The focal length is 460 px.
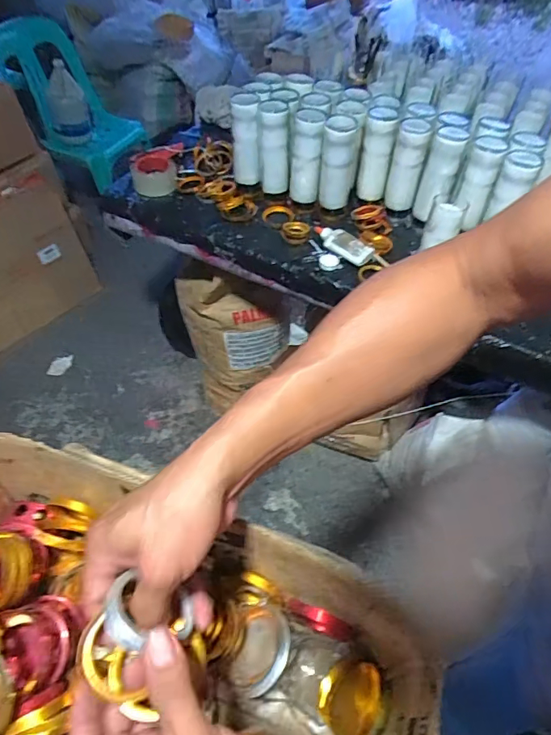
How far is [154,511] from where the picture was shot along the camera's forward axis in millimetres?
292

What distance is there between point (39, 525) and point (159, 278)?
4.326 feet

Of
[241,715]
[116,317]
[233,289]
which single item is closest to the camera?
[241,715]

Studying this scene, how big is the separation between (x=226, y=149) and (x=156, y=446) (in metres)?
0.88

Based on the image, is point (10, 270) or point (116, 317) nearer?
point (10, 270)

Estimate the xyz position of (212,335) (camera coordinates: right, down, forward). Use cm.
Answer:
(-17.8, -8.9, 129.2)

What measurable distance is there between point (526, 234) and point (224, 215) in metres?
0.82

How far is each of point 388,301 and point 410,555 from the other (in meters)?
1.11

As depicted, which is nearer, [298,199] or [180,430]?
[298,199]

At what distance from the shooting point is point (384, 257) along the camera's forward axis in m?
0.97

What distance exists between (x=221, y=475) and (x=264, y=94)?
0.94 m

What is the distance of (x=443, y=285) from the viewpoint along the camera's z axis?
1.095 ft

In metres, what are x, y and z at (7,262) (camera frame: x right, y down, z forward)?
(-0.887, -0.349, 1.526)

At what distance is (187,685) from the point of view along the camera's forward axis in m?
0.25

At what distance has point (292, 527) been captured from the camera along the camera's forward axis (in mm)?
1287

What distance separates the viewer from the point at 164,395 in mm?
1547

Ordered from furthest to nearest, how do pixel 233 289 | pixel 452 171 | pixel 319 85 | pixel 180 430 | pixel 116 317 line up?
pixel 116 317, pixel 180 430, pixel 233 289, pixel 319 85, pixel 452 171

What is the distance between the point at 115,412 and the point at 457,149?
3.988ft

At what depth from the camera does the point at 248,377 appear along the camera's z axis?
1.38 meters

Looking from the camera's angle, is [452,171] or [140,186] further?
[140,186]

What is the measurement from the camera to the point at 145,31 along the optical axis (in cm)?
204.6

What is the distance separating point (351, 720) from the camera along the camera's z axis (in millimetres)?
434

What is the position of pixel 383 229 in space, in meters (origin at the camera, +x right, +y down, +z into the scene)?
(0.239, -0.306, 1.023)
